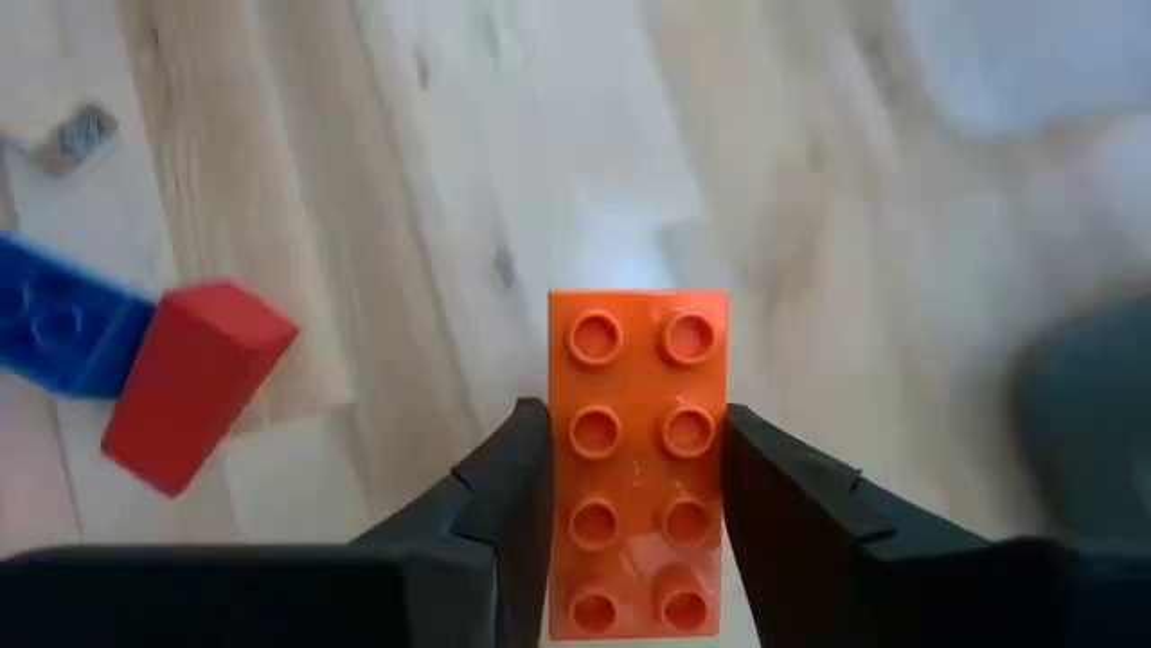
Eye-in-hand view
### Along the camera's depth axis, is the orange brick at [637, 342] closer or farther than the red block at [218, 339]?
closer

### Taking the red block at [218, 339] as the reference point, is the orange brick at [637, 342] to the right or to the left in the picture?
right

